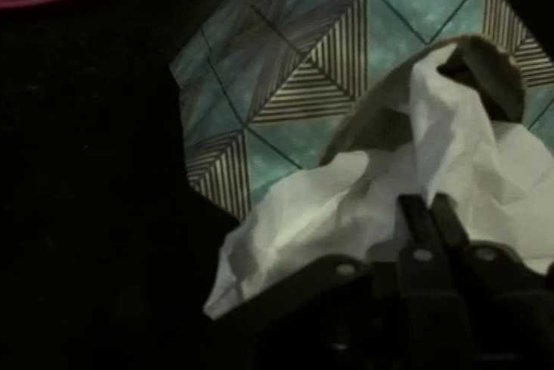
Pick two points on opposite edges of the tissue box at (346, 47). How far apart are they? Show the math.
True size ≈ 13.6 cm
Opposite edges: (175, 78), (517, 17)
Size in pixels = √((517 - 175)² + (78 - 17)²) = 347 px
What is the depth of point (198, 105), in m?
0.195
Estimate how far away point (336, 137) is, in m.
0.175
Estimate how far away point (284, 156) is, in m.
0.172
